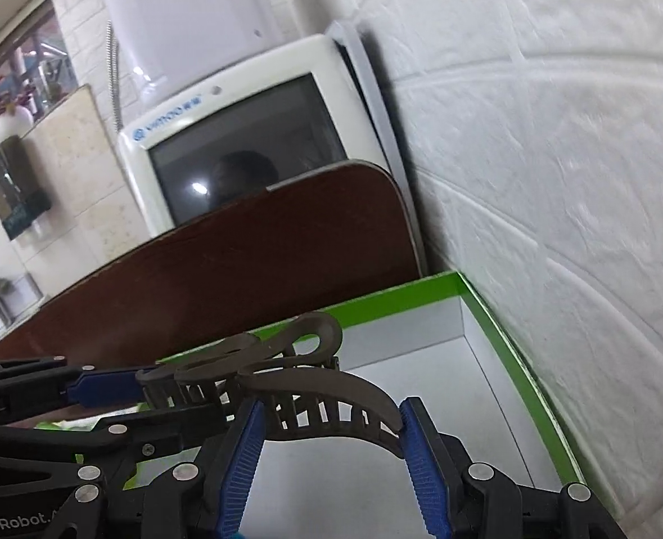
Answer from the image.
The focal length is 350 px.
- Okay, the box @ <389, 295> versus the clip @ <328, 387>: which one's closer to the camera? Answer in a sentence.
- The clip is the nearer one.
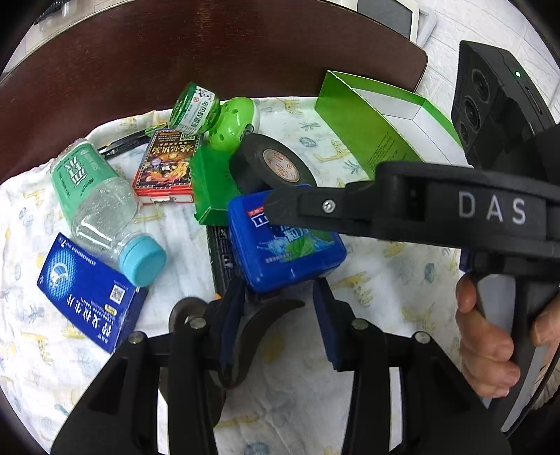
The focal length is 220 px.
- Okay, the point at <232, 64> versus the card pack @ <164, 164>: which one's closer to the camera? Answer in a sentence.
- The card pack @ <164, 164> is the nearer one.
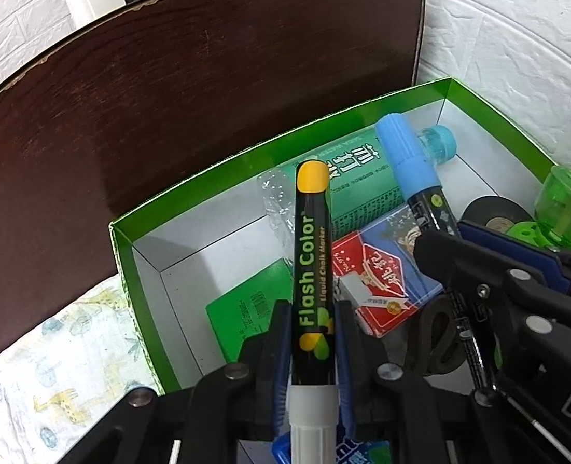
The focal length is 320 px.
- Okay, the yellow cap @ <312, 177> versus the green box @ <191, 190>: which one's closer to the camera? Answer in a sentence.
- The yellow cap is the nearer one.
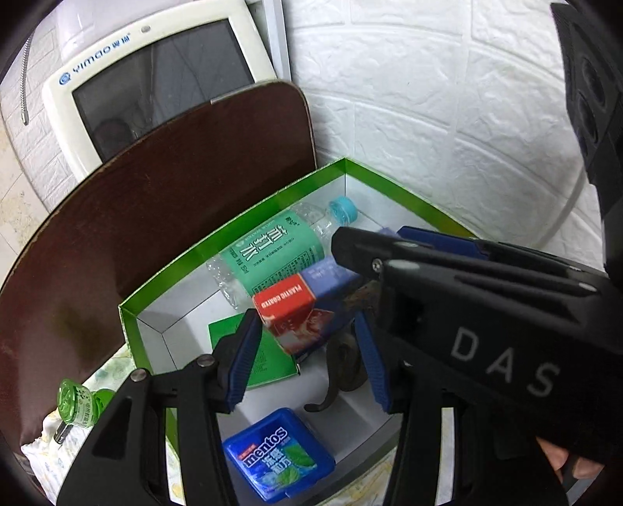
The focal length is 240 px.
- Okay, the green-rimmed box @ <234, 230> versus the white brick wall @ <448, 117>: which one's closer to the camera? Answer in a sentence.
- The white brick wall is the nearer one.
